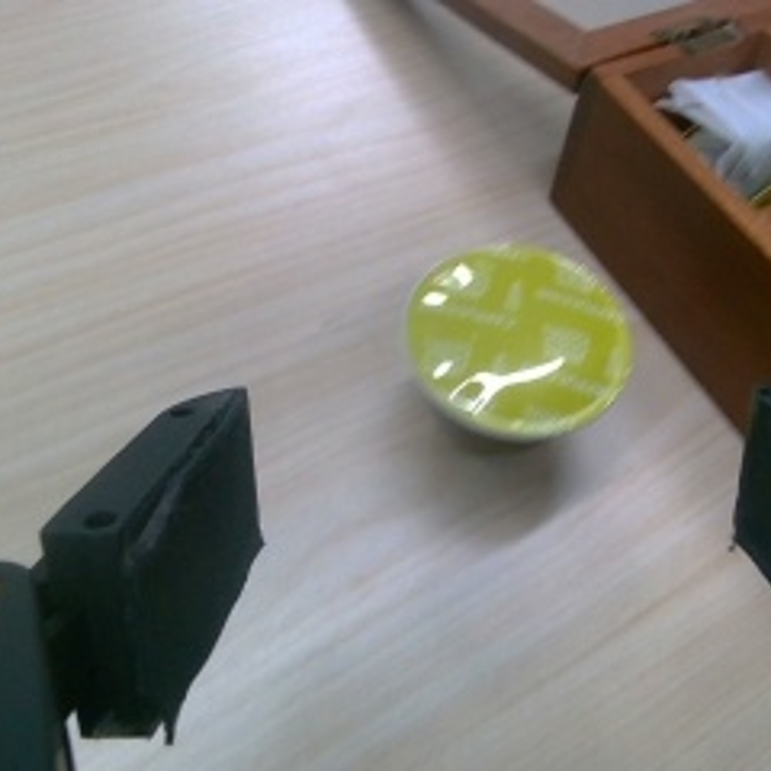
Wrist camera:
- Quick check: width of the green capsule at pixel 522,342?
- 2 in.
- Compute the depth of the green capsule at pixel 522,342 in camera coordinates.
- 6 in.
